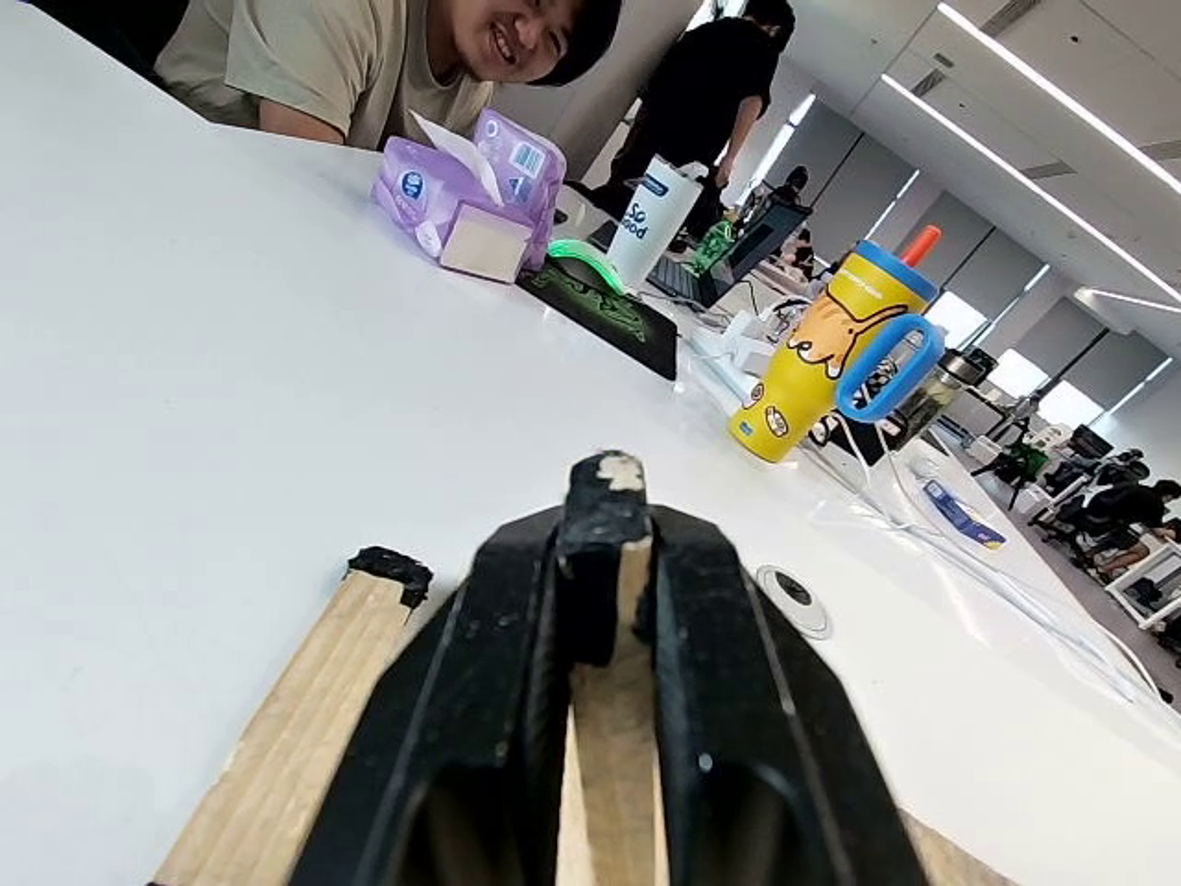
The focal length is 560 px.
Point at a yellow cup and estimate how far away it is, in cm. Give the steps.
Location: (868, 309)
Opposite edges: (793, 331), (893, 406)
Apparent size = √((893 - 793)² + (406 - 331)²) = 125 px
Physical size ≈ 11.5 cm
Depth = focal length · physical size / apparent size = 560 · 11.5 / 125 = 51.5 cm
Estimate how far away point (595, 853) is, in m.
0.096
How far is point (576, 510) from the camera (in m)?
0.076
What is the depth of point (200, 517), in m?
0.183
